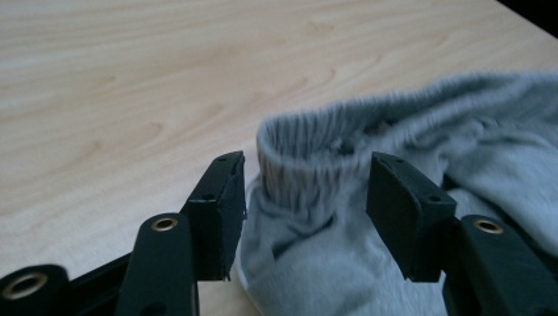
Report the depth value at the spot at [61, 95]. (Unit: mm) About 215 millimeters.
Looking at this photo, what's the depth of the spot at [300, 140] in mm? About 213 millimeters.
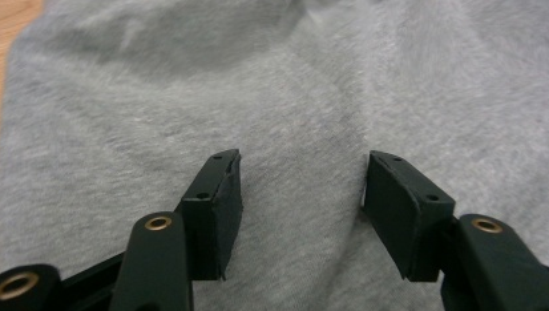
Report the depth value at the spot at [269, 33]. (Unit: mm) About 166 millimeters.
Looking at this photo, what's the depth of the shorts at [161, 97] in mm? About 135 millimeters.
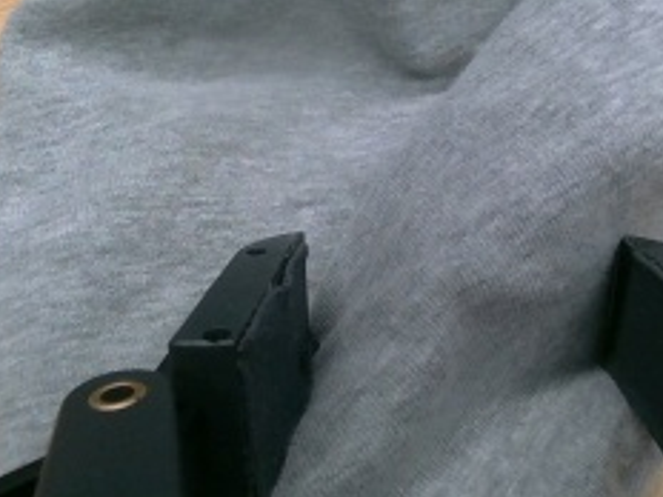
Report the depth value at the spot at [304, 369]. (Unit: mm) About 91 millimeters.
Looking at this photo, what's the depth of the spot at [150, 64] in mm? About 130 millimeters.
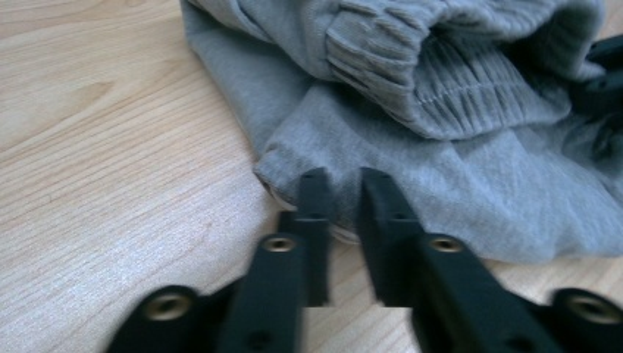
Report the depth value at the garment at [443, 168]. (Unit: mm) About 113 millimeters.
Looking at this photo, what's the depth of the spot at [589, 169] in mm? About 154 millimeters.
